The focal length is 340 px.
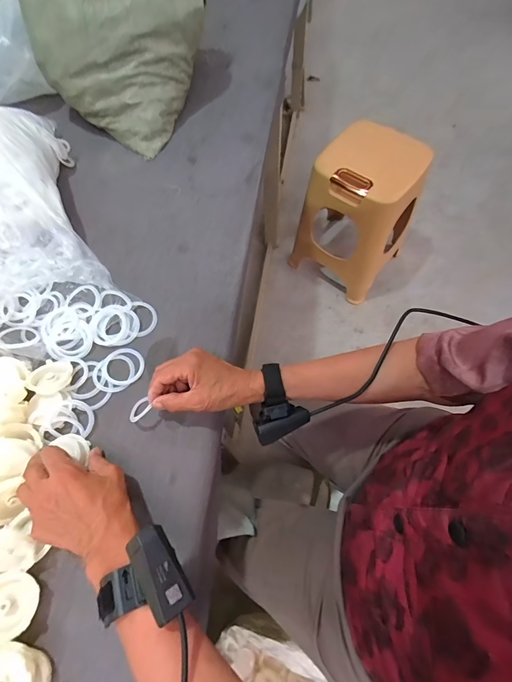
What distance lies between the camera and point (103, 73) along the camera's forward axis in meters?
0.620

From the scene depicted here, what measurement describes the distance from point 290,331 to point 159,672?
1.112m

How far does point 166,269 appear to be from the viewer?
556mm

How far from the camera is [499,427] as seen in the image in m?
0.249

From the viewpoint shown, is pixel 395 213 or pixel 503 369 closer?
pixel 503 369

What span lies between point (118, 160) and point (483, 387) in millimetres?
736

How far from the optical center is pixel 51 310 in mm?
531

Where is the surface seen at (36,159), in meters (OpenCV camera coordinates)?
(-0.356, -0.294, 0.543)

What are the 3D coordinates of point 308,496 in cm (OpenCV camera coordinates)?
(16.3, 48.3, 104.0)

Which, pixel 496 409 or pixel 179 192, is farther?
pixel 179 192

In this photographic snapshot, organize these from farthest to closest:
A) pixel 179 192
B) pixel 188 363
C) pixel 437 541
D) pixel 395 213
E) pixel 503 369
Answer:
pixel 395 213 > pixel 179 192 > pixel 188 363 > pixel 503 369 > pixel 437 541

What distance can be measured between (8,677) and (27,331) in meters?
0.405

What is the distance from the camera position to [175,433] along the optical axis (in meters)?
0.443

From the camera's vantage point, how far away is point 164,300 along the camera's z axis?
1.741 ft

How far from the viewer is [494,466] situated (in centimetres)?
23.2

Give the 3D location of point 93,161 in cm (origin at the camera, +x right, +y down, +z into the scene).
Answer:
(-32.6, -35.9, 67.1)

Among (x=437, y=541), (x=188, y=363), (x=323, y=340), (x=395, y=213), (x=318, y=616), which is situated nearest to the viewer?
(x=437, y=541)

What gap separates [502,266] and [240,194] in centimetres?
133.9

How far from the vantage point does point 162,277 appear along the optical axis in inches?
21.69

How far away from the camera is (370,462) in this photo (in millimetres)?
516

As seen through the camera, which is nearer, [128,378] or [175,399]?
[175,399]

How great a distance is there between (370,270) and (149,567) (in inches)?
46.72

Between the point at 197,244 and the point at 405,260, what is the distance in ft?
3.601
